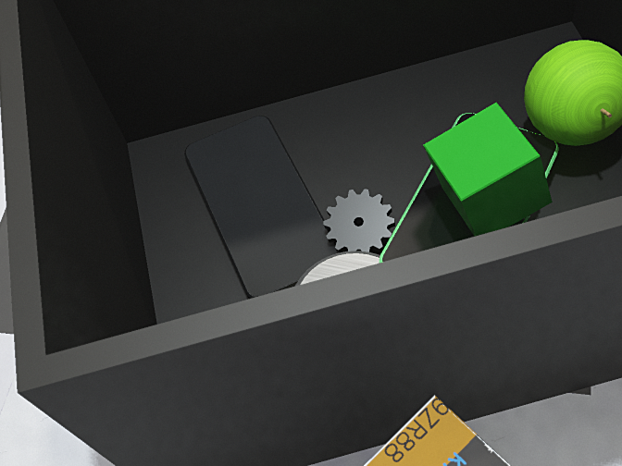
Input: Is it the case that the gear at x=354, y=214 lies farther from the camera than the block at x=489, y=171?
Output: yes
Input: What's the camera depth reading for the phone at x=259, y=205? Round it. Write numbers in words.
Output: fifty-seven centimetres
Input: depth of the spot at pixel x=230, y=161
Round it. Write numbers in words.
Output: sixty centimetres
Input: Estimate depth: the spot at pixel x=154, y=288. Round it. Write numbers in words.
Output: fifty-six centimetres
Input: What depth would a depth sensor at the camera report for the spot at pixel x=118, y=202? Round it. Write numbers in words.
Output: fifty-two centimetres
